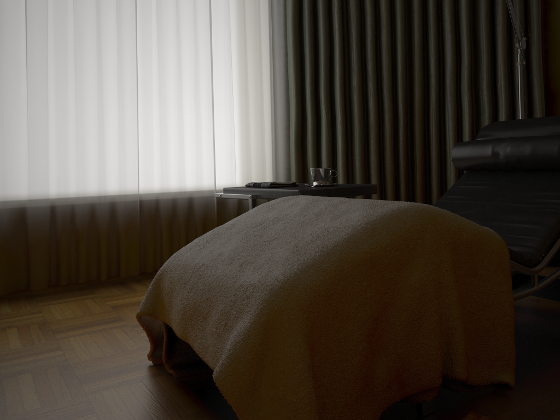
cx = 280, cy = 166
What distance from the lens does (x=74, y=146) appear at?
2489mm

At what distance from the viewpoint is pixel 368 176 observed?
3046 millimetres

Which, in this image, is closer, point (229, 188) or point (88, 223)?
point (229, 188)

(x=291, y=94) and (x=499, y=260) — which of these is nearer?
(x=499, y=260)

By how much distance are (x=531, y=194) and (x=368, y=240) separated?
102 cm

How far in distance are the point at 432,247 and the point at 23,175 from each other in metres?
2.03

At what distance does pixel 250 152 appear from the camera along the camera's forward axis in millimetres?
3011

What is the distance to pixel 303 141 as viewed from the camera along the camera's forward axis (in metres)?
3.16

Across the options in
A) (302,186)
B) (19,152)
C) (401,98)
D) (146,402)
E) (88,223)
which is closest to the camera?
(146,402)

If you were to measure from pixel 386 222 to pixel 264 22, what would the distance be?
228 centimetres

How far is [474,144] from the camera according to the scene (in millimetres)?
2070

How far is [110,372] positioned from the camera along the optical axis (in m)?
1.47

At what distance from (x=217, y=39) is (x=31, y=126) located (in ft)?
3.84

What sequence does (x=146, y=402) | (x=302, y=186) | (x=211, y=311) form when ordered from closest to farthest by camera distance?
(x=211, y=311), (x=146, y=402), (x=302, y=186)

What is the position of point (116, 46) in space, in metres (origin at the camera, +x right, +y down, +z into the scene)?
(-0.88, -0.65, 2.60)

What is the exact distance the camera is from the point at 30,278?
7.70 feet

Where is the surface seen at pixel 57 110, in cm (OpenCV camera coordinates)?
(-112, -28, 244)

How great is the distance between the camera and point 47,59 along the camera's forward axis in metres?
2.41

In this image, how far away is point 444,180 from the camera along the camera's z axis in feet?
9.98

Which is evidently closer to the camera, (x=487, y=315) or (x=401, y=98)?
(x=487, y=315)

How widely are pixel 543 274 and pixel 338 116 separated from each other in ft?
4.72

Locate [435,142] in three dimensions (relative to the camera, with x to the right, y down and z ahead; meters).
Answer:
(0.96, -0.15, 2.97)

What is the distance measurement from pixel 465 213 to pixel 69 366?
1509mm
